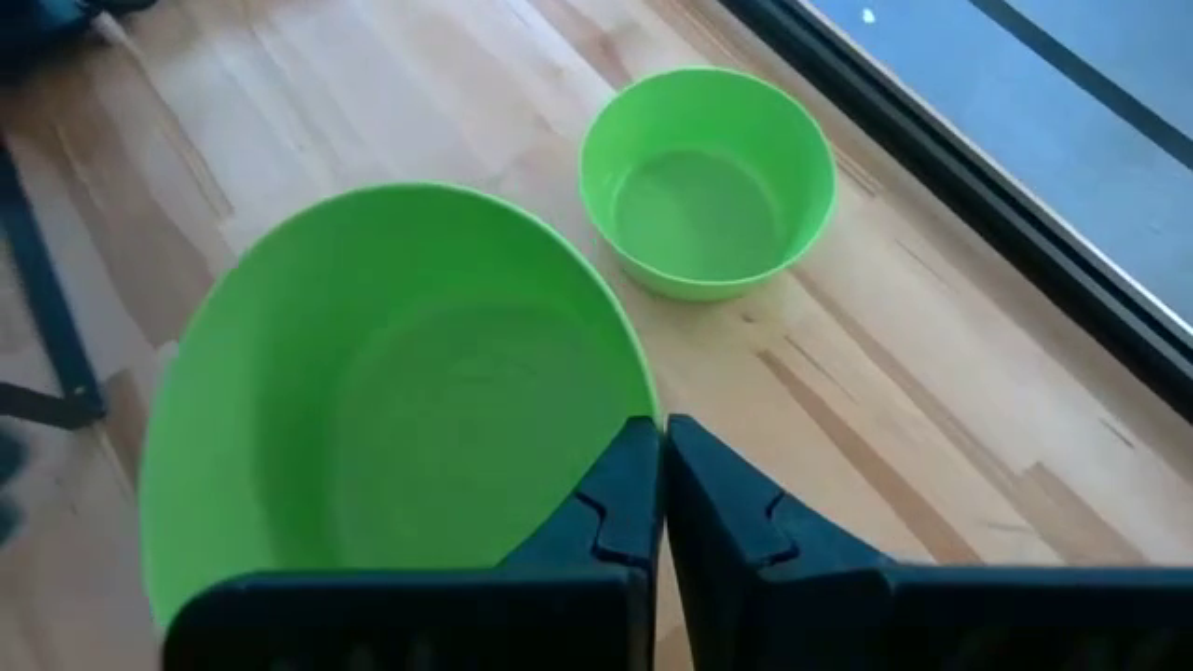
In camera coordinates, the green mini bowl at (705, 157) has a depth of 13 in.
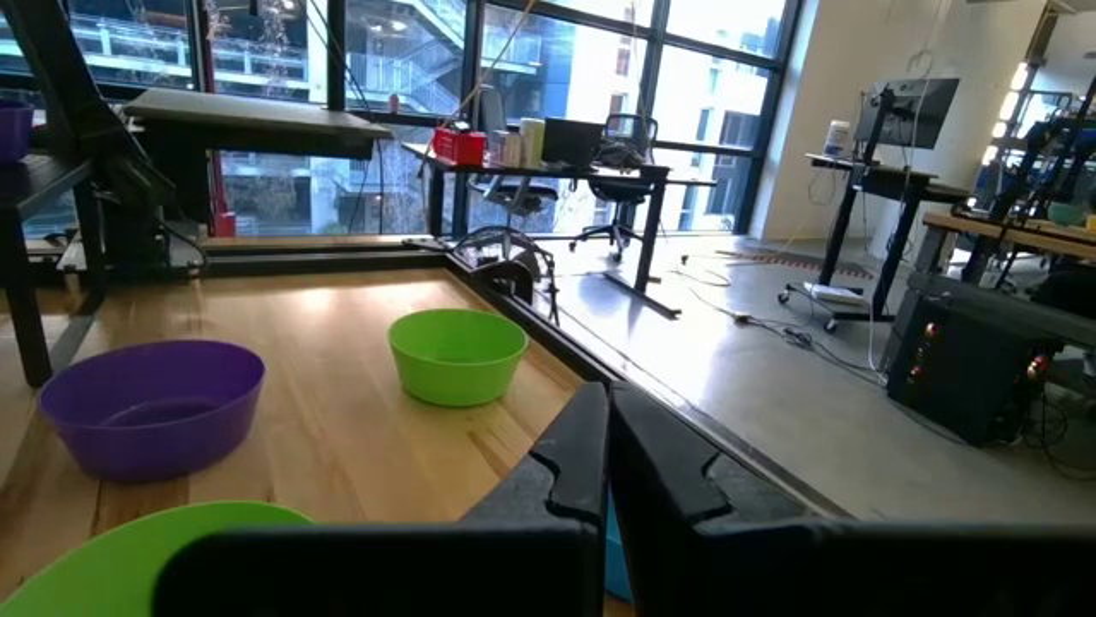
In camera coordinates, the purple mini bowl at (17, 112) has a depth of 17 in.
